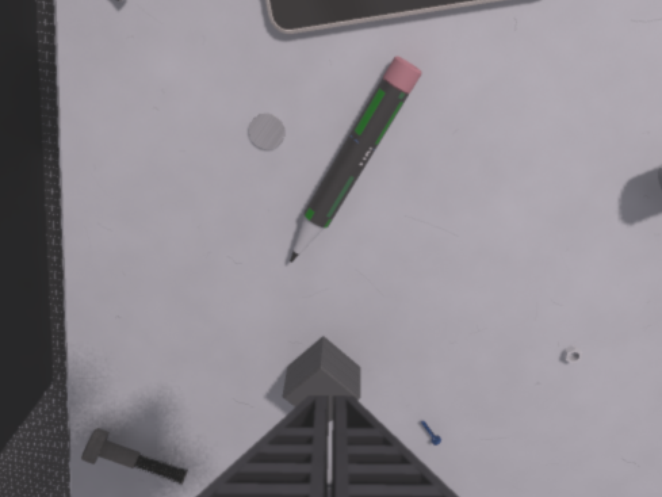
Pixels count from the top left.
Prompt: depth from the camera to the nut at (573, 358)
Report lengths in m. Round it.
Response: 0.38 m.

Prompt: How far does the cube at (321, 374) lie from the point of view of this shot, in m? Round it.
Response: 0.35 m.

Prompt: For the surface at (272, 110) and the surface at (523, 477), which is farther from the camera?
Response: The surface at (523, 477).

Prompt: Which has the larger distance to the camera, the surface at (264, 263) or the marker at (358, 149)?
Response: The surface at (264, 263).

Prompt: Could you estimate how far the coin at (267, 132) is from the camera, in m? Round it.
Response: 0.32 m.

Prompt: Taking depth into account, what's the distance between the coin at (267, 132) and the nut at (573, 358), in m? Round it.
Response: 0.24 m.

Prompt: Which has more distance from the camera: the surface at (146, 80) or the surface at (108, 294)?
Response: The surface at (108, 294).

